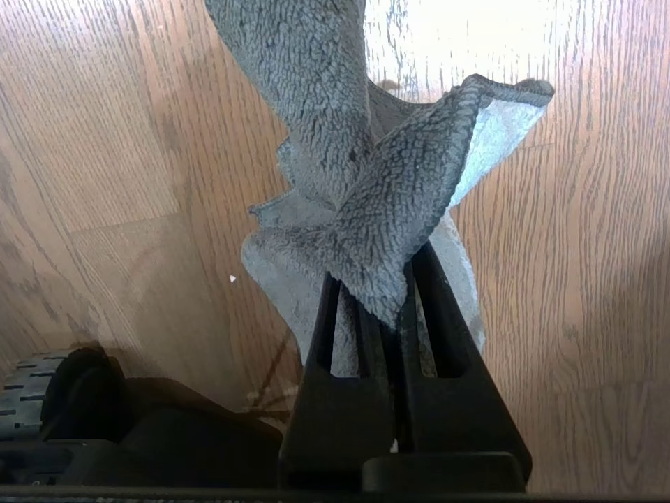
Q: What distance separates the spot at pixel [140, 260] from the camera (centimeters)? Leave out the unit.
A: 48.5
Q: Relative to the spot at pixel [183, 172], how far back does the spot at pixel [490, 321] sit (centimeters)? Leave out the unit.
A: 6.8
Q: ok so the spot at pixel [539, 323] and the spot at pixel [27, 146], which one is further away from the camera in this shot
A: spot at pixel [539, 323]
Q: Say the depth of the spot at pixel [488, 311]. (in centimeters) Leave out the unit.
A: 51.1
